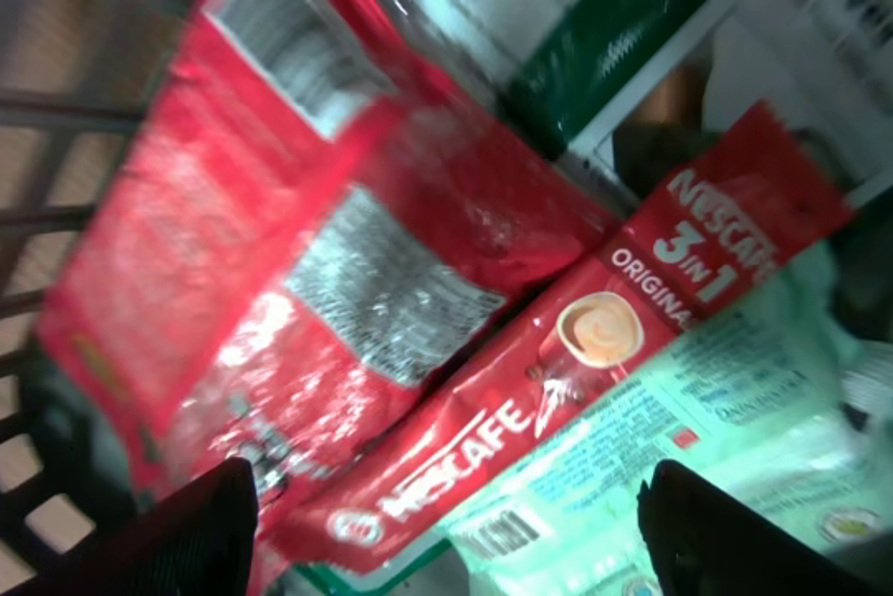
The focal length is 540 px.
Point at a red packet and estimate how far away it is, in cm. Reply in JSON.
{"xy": [744, 206], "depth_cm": 10.1}
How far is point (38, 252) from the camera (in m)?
0.153
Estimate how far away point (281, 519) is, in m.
0.148
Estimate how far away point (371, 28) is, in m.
0.116
